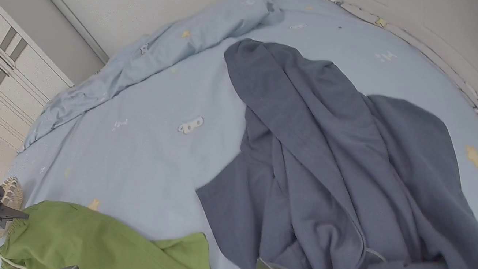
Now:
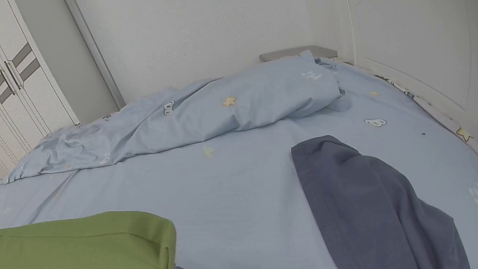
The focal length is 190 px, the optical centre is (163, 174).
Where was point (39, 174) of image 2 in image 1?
[52, 129]
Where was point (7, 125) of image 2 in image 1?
[7, 107]
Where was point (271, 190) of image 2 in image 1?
[209, 78]
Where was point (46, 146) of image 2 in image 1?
[52, 106]
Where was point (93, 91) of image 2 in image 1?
[79, 55]
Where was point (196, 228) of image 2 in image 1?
[166, 107]
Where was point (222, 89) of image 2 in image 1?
[181, 27]
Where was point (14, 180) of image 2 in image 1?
[29, 144]
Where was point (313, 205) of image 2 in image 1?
[232, 77]
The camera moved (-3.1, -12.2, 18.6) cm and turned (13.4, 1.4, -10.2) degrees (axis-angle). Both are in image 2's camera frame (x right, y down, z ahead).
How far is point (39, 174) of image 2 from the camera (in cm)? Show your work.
Same point in image 1: (52, 129)
Lens distortion: too large to triangulate
Depth by eye ≈ 74.1 cm
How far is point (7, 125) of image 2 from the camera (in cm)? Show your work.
Same point in image 1: (7, 107)
Lens distortion: too large to triangulate
Depth by eye ≈ 140.5 cm
